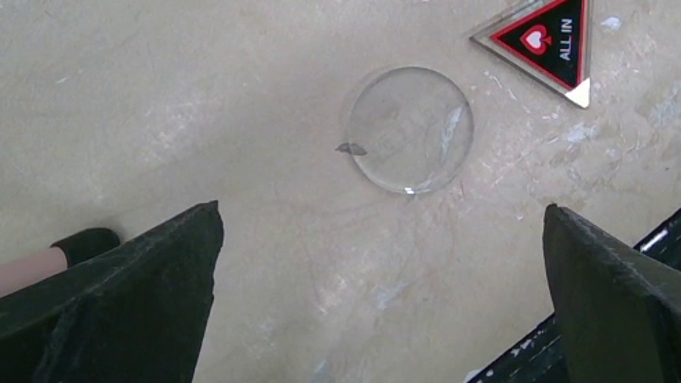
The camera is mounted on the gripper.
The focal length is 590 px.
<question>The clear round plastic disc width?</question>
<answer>0.062 m</answer>
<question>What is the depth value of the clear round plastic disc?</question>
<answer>0.293 m</answer>
